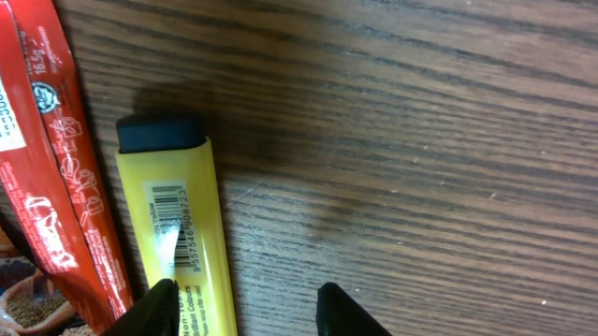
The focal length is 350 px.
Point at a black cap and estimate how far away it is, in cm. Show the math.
Pixel: (152, 134)
Edges: (118, 135), (202, 128)
Size in pixels = sqrt((202 - 118)**2 + (135 - 128)**2) = 84 px
Physical size ~ 2.2 cm
Depth = focal length * physical size / size in pixels = 350 * 2.2 / 84 = 9.2 cm
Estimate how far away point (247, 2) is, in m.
0.087
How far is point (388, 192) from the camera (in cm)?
10.4
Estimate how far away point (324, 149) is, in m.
0.100
